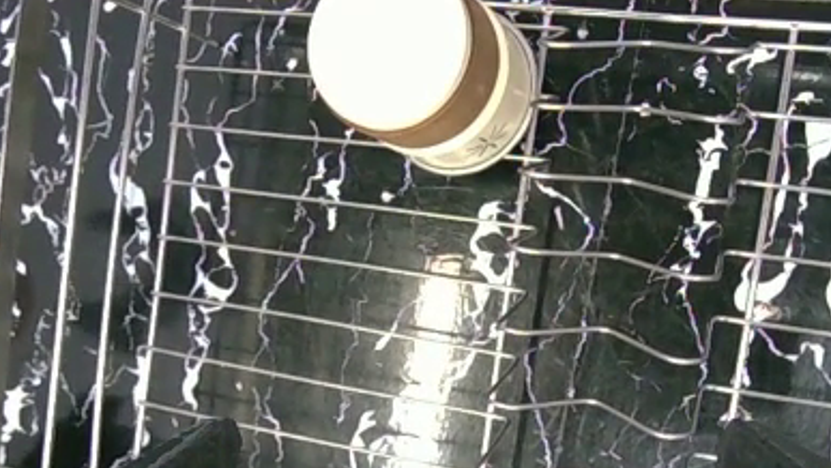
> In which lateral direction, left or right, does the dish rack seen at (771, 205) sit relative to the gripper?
The side of the gripper that the dish rack seen at (771, 205) is on is the right.
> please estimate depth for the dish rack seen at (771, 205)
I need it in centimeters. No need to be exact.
Looking through the camera, the dish rack seen at (771, 205) is about 39 cm away.
